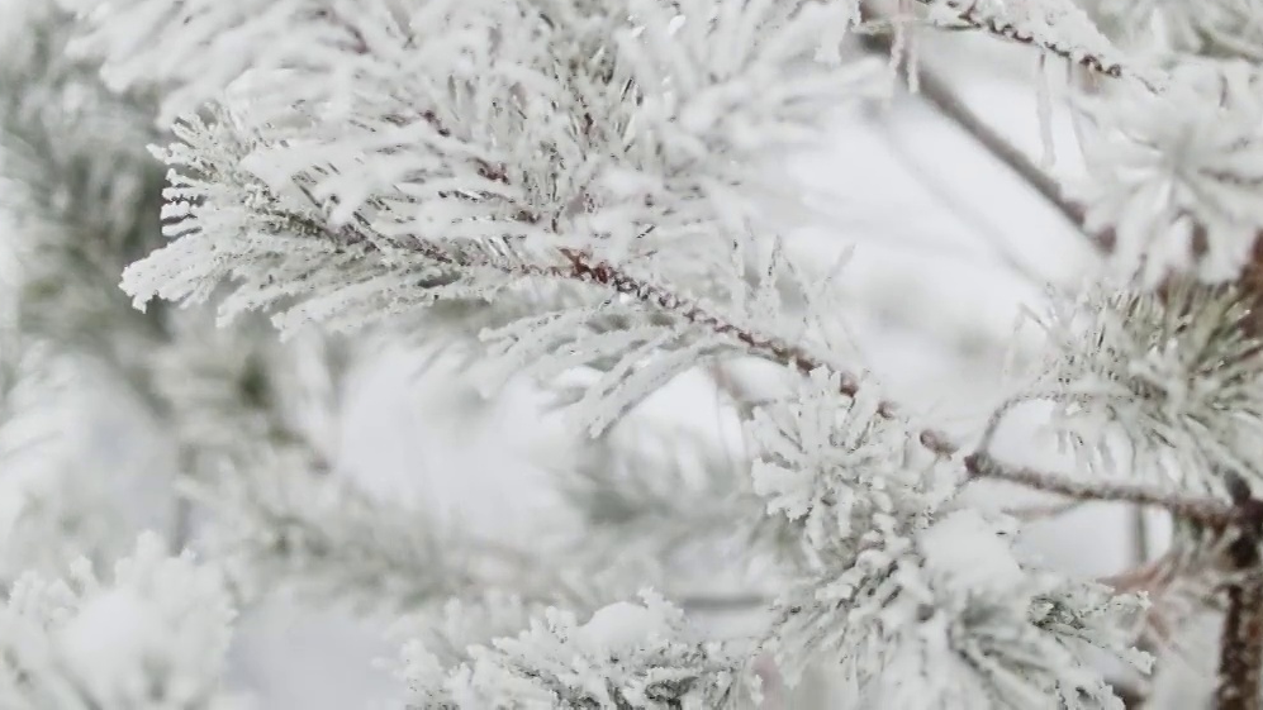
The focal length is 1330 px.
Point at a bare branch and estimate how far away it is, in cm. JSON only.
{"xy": [1100, 490], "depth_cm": 41.7}
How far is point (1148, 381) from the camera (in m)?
0.375
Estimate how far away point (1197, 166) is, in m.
0.256
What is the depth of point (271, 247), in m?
0.340
